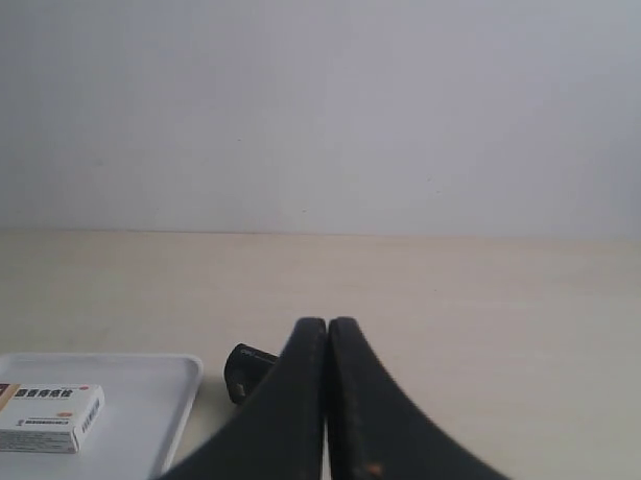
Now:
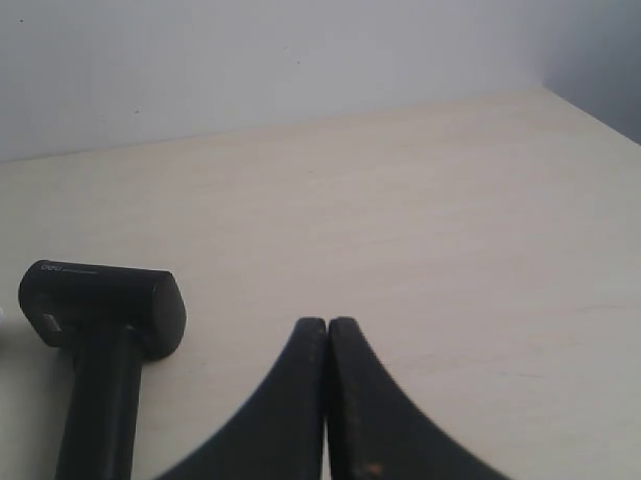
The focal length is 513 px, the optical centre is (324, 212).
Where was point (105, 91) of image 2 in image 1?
[286, 195]
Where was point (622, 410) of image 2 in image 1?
out of view
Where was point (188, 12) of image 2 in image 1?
[359, 148]
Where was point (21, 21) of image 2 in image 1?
[241, 142]
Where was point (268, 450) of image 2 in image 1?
on the gripper
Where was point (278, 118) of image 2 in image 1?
[413, 232]
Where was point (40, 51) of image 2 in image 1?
[248, 163]
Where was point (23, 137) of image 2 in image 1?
[222, 218]
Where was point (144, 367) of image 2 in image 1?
hidden
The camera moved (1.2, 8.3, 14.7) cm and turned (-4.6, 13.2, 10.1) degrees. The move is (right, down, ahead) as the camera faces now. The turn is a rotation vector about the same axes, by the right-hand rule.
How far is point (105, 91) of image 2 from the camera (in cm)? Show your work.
Same point in image 1: (286, 195)
Lens distortion: small
Without the rotation = (286, 195) rotated by (4.6, -13.2, -10.1) degrees = (157, 170)
Shift in y = 170 - 91 = 79 px
Pixels from centre = 170 - 212 = -42 px
Depth = (focal length * move down - pixels from centre * move ahead) / shift = (513 * 8.3 - (-42) * 14.7) / 79 = (4257.9 - (-617.4)) / 79 = 4875.3 / 79 = 61.7 cm
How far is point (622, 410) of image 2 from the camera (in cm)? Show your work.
Same point in image 1: out of view, so can't triangulate
Estimated depth ≈ 30.3 cm
